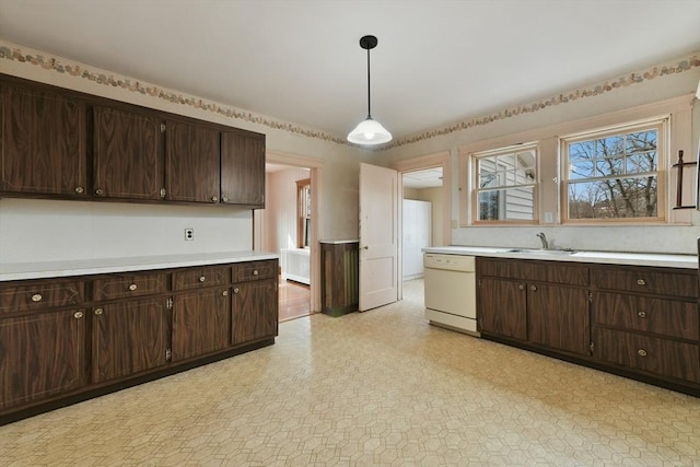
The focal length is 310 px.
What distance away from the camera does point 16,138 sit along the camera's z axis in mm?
2051

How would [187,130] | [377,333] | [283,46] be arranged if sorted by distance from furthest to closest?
[377,333] → [187,130] → [283,46]

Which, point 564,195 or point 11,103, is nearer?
point 11,103

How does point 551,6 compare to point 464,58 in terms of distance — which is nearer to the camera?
point 551,6

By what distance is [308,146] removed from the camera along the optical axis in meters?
4.14

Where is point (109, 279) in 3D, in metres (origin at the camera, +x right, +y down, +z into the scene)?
(-1.68, 0.32, 2.17)

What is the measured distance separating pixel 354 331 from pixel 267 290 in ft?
3.68

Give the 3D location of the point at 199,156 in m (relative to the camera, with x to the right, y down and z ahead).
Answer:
(-1.38, -0.70, 2.85)

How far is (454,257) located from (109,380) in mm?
3195

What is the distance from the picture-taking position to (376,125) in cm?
243

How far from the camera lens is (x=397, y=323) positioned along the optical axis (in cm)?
378

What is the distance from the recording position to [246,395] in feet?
7.20

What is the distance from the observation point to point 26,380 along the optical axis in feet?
6.23

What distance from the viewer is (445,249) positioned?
3.55 meters

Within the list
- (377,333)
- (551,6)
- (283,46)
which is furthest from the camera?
(377,333)

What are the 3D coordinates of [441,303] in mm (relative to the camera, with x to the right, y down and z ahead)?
(1047, 802, 3555)

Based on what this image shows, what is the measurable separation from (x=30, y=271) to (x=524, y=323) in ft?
12.4

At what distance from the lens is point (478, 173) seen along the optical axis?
3906mm

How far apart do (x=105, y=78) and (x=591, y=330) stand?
15.0 ft

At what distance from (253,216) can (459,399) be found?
106 inches

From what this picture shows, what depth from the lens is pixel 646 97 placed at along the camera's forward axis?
2.69 metres

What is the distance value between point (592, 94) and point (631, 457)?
2958mm

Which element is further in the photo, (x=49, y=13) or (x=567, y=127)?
(x=567, y=127)
